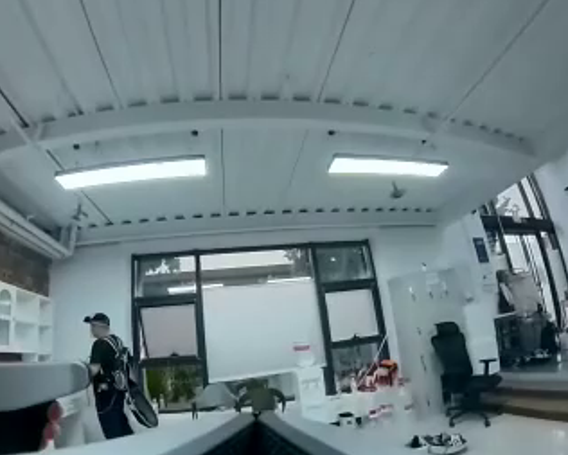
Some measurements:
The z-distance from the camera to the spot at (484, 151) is 257 centimeters.
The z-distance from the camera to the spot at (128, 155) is 207 centimeters.
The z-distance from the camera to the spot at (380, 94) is 192 centimeters.
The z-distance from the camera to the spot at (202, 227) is 327 centimeters.
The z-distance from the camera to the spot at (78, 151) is 185 centimeters.
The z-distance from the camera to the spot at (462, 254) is 392 centimeters.
